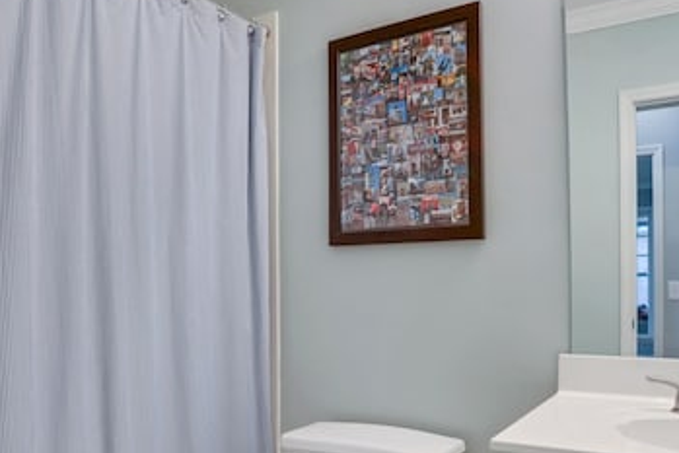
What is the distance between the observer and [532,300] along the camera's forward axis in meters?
1.52

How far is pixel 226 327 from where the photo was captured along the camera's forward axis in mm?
1818

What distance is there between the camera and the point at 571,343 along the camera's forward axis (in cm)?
144

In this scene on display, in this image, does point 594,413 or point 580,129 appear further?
point 580,129

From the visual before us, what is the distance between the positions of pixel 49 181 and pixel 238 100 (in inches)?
27.2

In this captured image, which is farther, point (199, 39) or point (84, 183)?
point (199, 39)

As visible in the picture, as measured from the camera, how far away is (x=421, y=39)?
1759mm

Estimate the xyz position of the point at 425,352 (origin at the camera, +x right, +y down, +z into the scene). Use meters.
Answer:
(0.26, 0.38, 1.67)

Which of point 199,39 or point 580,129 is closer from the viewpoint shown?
point 580,129

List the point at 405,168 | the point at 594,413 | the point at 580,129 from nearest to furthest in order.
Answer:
the point at 594,413, the point at 580,129, the point at 405,168

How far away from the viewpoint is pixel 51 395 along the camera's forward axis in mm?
1371

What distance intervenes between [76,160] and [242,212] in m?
0.54

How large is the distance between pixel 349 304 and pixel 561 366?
691 mm

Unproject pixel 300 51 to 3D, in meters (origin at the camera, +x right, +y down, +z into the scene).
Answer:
(-0.13, -0.58, 2.04)

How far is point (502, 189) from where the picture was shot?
62.7 inches

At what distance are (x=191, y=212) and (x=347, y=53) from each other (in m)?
0.71

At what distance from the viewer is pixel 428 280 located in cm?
169

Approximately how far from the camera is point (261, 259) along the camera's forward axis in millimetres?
1945

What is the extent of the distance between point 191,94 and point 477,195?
896 mm

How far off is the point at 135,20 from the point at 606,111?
1.28 meters

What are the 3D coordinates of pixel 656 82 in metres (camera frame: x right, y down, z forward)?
(0.79, -0.35, 1.44)

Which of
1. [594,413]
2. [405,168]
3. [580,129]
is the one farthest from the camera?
[405,168]

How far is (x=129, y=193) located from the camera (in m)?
1.60
